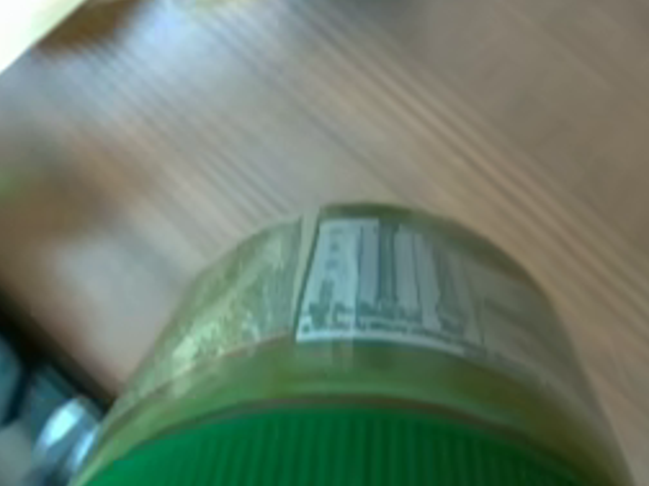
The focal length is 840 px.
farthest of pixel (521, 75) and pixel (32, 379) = pixel (32, 379)
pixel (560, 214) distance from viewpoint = 242 millimeters
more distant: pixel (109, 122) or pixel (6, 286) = pixel (6, 286)
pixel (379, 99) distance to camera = 259 millimeters
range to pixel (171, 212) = 329 millimeters
